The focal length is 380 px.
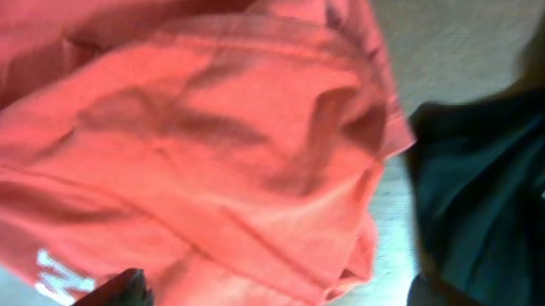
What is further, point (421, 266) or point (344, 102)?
point (421, 266)

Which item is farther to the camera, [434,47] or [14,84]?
[14,84]

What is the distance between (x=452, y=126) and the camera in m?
0.201

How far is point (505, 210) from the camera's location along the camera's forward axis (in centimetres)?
20.5

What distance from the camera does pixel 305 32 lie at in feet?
0.558

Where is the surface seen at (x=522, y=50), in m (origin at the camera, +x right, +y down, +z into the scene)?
(0.131, -0.053, 0.194)

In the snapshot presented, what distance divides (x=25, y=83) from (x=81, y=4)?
2.39 inches

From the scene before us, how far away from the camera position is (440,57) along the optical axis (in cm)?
20.1

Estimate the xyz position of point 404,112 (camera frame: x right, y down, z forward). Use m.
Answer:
(0.074, -0.023, 0.212)

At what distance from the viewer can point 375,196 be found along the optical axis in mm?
229

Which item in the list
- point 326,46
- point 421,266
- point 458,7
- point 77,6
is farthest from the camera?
point 421,266

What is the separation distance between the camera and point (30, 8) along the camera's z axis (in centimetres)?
22.1

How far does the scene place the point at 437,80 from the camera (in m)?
0.204

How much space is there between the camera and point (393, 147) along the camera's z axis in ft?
0.664

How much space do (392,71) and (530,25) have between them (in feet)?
0.235

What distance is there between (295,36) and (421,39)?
0.247 ft

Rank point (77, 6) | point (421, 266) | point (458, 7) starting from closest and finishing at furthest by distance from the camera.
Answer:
point (458, 7), point (77, 6), point (421, 266)

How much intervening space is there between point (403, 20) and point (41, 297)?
0.317m

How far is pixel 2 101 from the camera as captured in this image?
233 mm

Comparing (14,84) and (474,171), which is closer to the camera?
(474,171)

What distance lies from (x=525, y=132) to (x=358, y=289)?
0.452 ft

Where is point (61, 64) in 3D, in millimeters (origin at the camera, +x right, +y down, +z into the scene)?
(-126, -53, 227)

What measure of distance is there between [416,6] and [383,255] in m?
0.149
